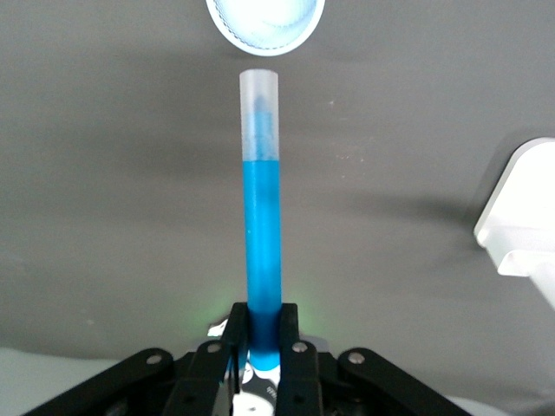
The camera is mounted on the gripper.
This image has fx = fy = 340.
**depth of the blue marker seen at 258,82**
About 5.3 in.

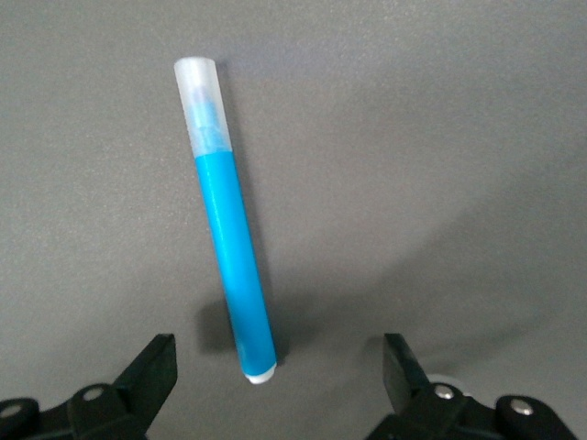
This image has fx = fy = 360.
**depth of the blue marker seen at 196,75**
About 5.1 in.

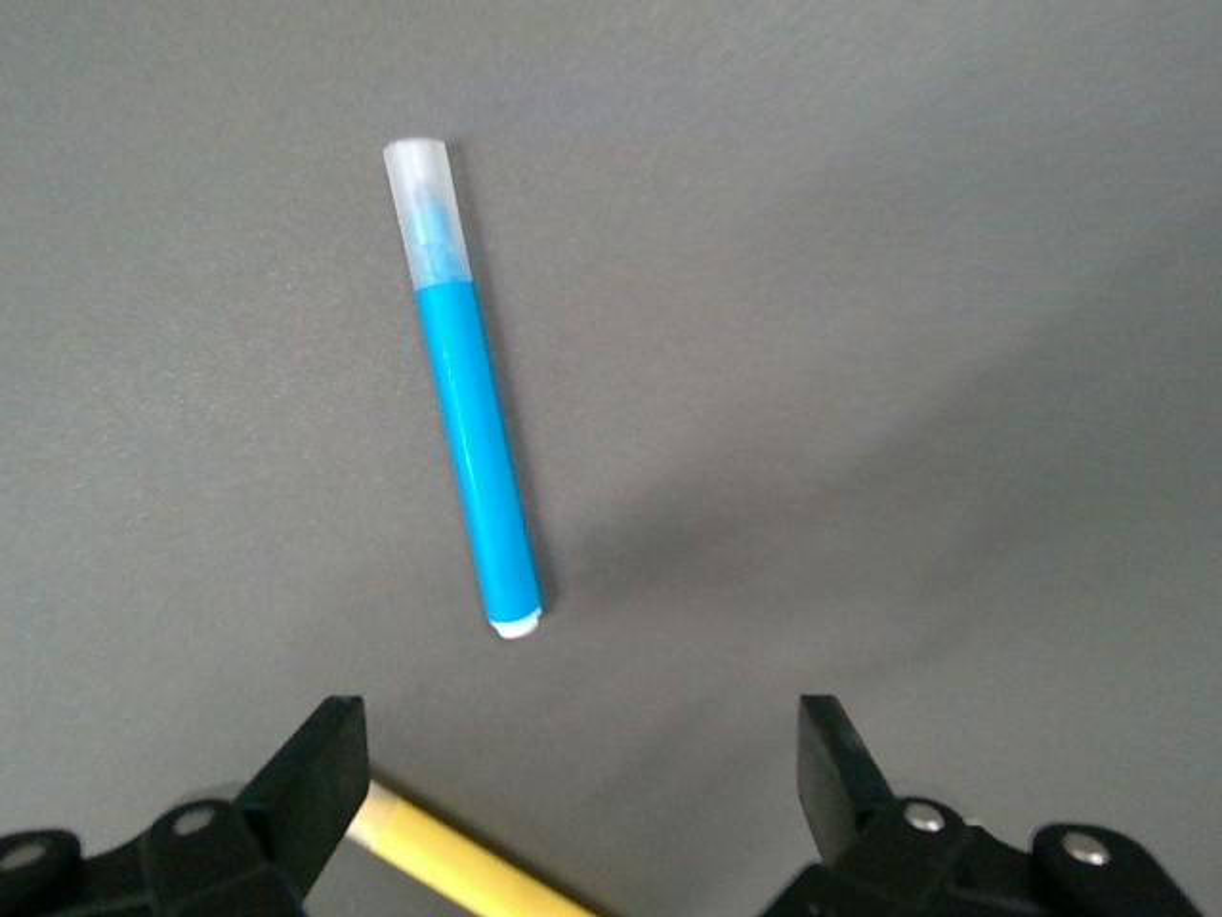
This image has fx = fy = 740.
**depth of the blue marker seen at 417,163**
About 7.0 in.

